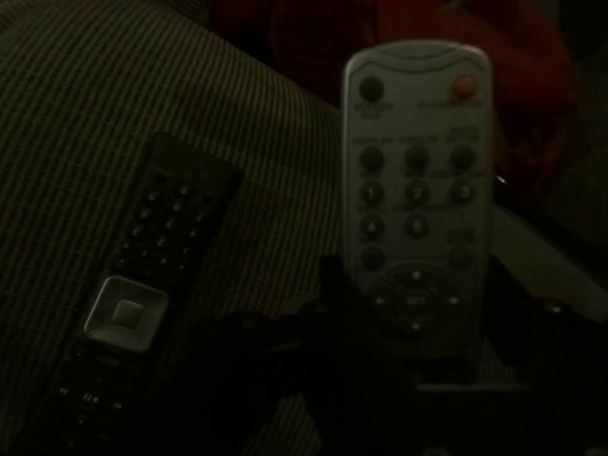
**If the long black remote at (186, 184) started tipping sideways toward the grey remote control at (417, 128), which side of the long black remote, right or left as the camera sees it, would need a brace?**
Right.

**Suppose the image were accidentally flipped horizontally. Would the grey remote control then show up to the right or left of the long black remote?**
Left.

